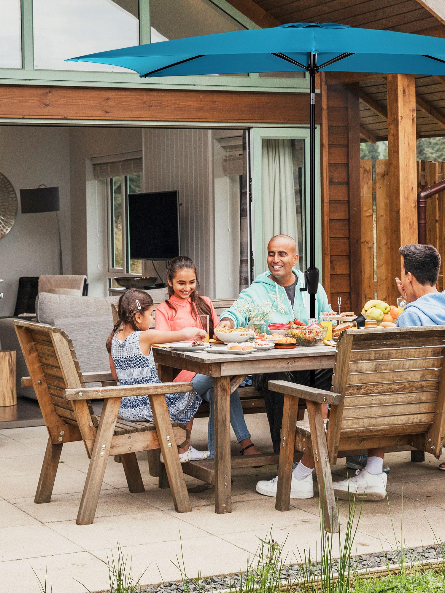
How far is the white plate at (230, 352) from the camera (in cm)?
732.0
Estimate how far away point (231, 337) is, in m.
7.618
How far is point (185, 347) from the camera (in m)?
7.614
